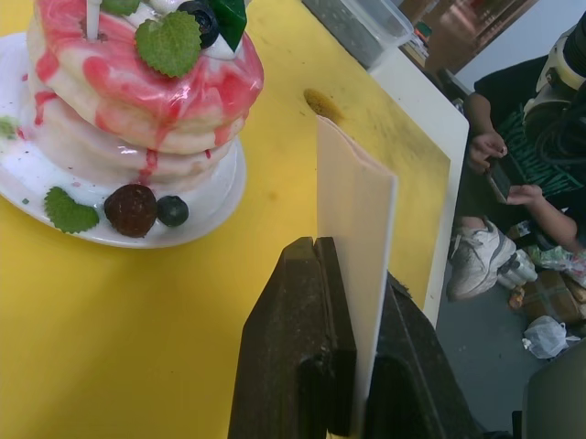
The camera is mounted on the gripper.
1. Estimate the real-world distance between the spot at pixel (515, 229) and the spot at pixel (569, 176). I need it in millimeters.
206 mm.
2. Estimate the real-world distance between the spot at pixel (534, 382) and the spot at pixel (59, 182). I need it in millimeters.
306 mm.
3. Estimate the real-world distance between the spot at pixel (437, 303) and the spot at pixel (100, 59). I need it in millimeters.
276 mm.
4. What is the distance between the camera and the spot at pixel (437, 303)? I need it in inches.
11.4 in.
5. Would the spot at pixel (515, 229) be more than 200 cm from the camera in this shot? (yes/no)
No.
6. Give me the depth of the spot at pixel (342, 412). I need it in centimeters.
6.0 cm.
